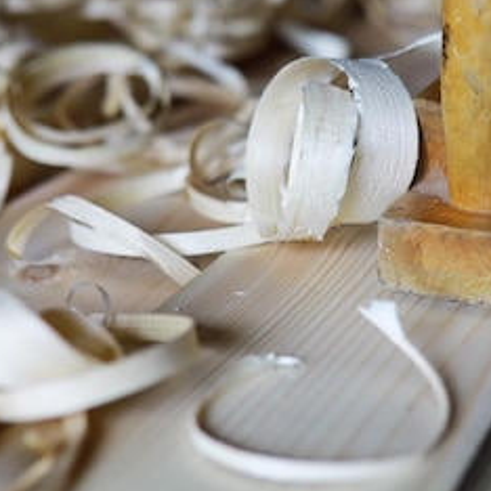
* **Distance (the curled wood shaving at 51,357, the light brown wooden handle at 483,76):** 0.19 m
